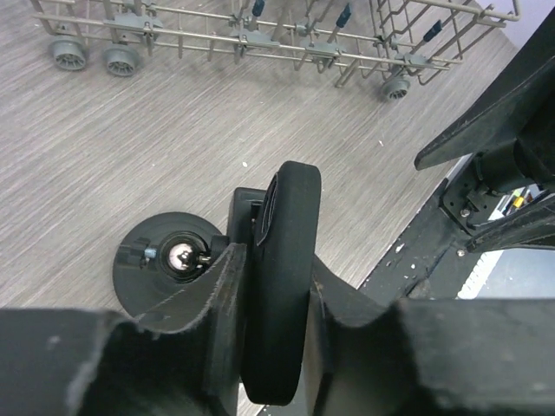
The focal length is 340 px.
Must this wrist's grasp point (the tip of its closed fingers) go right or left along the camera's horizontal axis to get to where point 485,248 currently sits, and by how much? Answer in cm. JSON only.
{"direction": "right", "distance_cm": 11.5}

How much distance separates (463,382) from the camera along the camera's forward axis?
0.030 metres

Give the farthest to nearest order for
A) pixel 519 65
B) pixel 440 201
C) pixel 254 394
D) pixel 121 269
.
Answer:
pixel 440 201, pixel 121 269, pixel 519 65, pixel 254 394

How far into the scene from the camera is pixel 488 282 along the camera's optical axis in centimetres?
44.3

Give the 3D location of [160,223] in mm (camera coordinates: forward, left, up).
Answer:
(328, 113, -13)

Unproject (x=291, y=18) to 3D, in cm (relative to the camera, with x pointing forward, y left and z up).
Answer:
(43.8, -1.7, 24.8)

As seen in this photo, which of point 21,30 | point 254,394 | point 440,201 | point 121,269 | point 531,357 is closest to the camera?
point 531,357

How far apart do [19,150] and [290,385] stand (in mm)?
342

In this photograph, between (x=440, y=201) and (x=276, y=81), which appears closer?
(x=276, y=81)

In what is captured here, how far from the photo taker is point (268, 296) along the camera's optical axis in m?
0.103

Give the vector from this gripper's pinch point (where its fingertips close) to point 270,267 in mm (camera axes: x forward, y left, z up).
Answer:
(-43, -1, 0)

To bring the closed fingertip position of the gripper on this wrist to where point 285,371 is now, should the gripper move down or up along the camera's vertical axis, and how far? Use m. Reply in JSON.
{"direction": "down", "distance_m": 0.030}

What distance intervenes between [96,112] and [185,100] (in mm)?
90

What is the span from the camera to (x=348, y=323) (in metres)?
0.061

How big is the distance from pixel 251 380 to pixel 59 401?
82mm

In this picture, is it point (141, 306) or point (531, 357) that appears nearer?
point (531, 357)

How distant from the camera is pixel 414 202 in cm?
43.8

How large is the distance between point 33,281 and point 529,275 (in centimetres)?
59.0

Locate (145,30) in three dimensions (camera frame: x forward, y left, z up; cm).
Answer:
(29.4, 11.6, 15.6)

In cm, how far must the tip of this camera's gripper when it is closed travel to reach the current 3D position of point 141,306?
21.8

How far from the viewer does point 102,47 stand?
35.7 centimetres

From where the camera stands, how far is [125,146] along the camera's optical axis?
0.344m

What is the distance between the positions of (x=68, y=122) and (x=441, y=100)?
0.479 m

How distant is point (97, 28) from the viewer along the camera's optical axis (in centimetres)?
33.6

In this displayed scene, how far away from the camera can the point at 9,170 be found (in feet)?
1.010

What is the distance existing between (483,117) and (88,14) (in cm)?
39.3

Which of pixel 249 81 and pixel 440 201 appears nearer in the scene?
pixel 249 81
